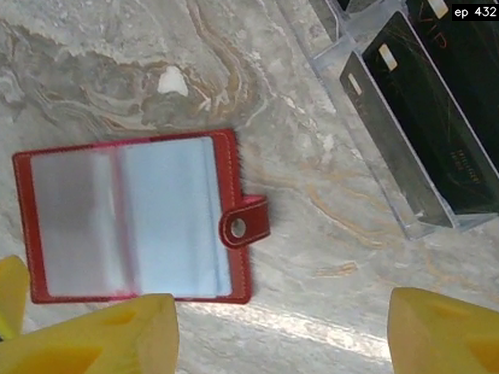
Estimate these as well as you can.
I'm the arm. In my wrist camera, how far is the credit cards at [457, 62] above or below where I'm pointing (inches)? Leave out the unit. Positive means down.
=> -0.8
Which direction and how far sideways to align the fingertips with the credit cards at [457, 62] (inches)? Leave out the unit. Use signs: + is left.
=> -2.6
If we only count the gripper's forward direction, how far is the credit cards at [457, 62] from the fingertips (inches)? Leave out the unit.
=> 4.0
